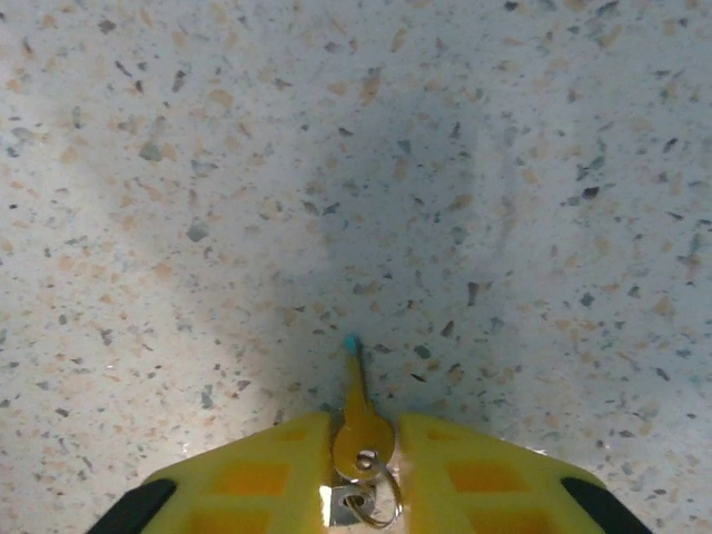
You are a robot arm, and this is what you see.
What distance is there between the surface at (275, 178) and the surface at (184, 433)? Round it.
0.06 meters.
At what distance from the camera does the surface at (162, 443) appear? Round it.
0.10 meters.
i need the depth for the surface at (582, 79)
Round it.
0.07 meters.
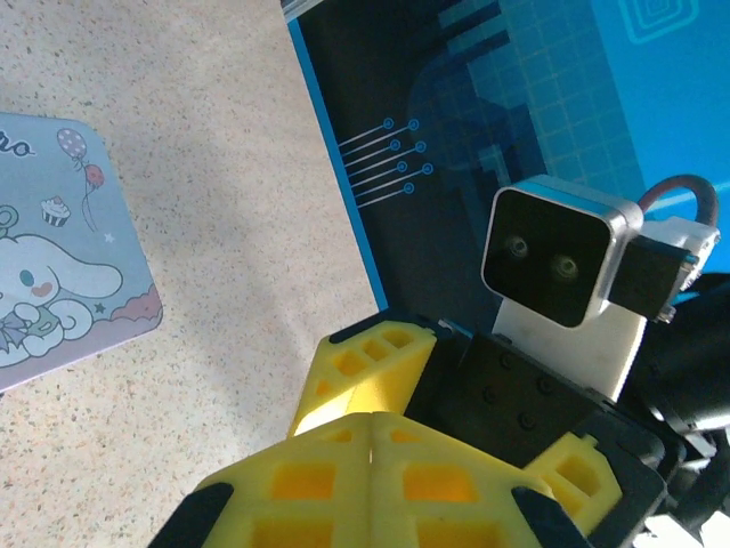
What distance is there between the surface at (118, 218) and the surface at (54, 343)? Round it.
0.08 meters.
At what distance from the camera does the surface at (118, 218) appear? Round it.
0.26 meters.
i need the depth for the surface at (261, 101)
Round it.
0.57 meters.
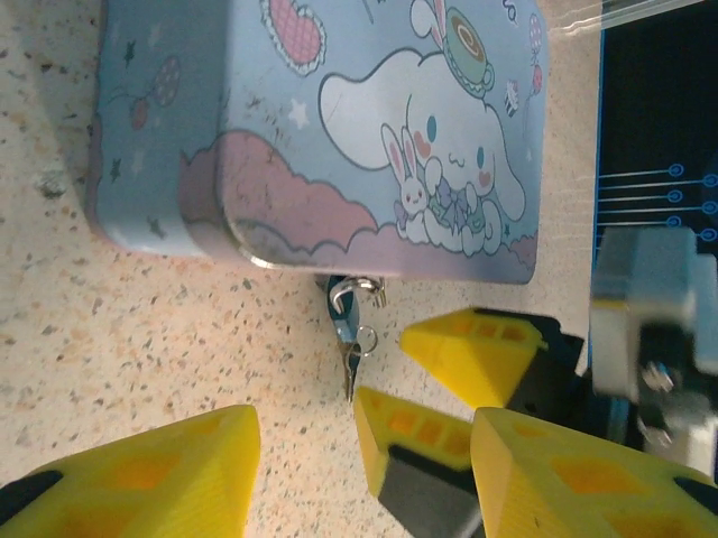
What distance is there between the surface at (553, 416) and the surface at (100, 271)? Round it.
0.18 meters.
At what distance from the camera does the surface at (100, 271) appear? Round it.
0.13 meters.
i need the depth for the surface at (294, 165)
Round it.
0.09 meters.
